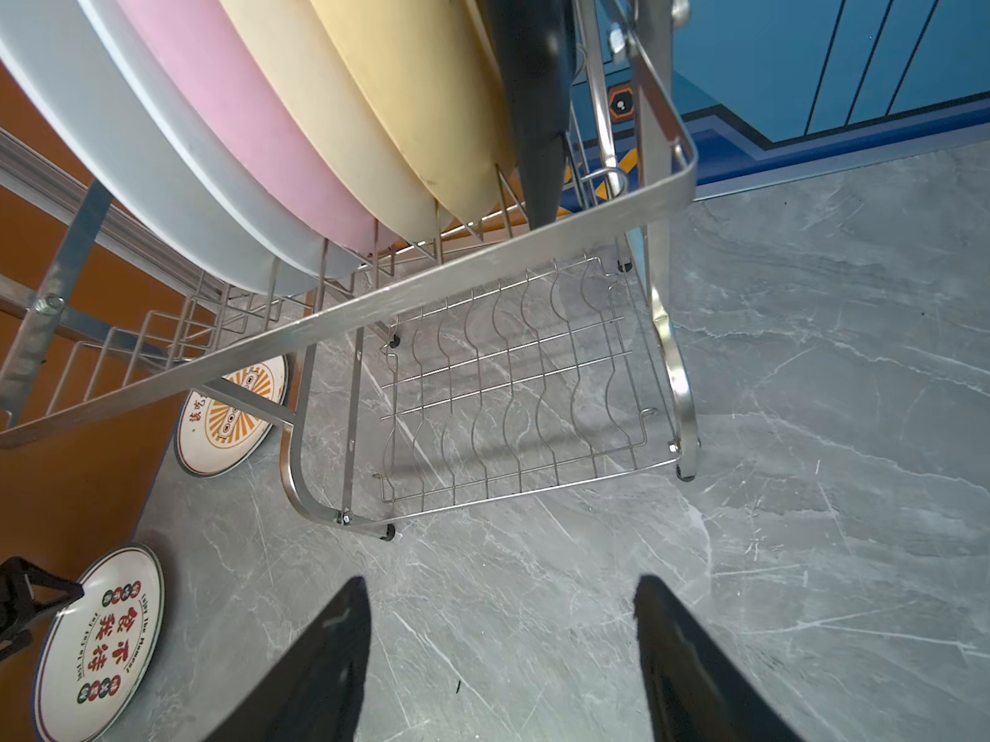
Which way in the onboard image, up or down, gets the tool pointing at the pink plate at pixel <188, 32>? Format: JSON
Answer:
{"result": "up"}
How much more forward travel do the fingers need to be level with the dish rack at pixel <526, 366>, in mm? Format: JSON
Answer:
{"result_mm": 363}
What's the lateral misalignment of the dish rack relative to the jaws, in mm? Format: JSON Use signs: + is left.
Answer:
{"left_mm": -33}
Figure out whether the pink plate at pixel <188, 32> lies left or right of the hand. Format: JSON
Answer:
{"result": "left"}
